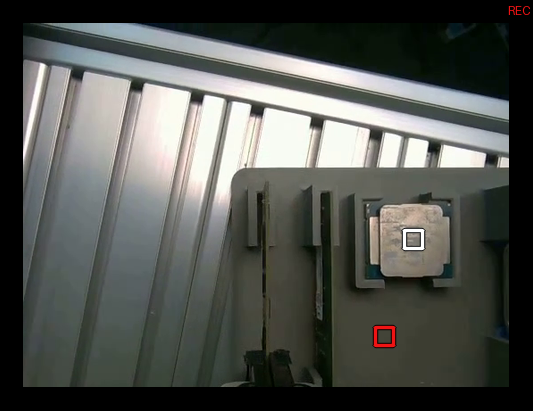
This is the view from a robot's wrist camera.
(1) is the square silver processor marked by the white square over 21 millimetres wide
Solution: Yes
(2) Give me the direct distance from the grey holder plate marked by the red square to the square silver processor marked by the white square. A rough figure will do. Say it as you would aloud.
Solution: Sixty-four millimetres
